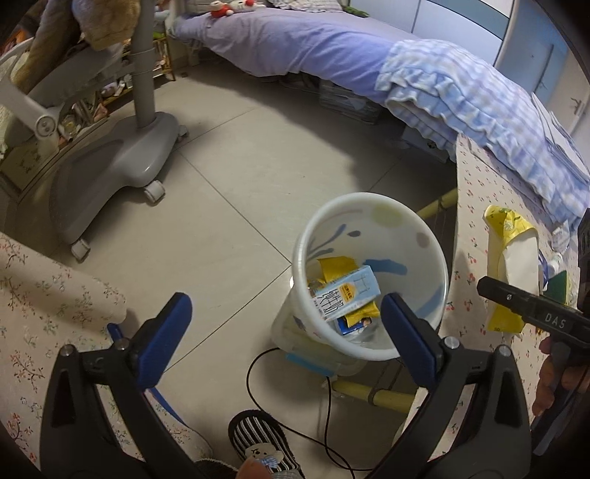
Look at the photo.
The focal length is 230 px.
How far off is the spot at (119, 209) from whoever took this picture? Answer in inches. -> Its depth is about 23.1in.
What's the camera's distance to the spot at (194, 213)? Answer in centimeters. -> I'd say 59.3cm.
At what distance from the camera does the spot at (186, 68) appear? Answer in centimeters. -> Estimated at 116.8cm.
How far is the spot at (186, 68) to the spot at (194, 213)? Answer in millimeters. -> It's about 1311mm.
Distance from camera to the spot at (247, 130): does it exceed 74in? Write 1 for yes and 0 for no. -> 0
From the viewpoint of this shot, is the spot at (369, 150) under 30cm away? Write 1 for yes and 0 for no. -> 0
